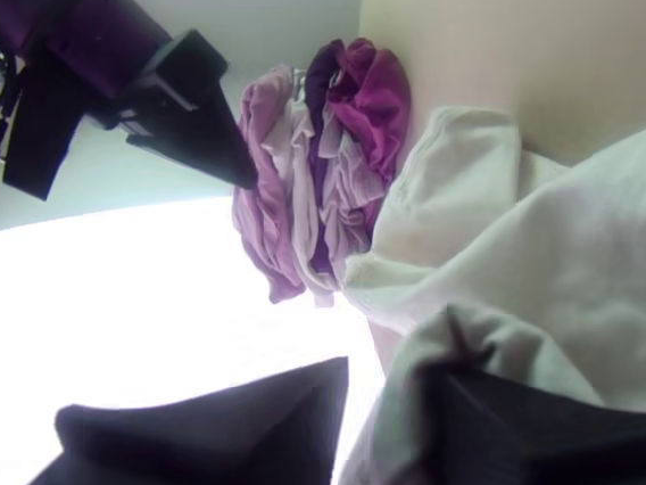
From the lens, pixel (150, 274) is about 31.8 in away.
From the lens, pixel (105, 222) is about 36.1 in away.
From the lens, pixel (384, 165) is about 14.7 in away.
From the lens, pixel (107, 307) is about 29.1 in away.
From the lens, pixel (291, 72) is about 16.5 in away.
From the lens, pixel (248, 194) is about 17.7 in away.
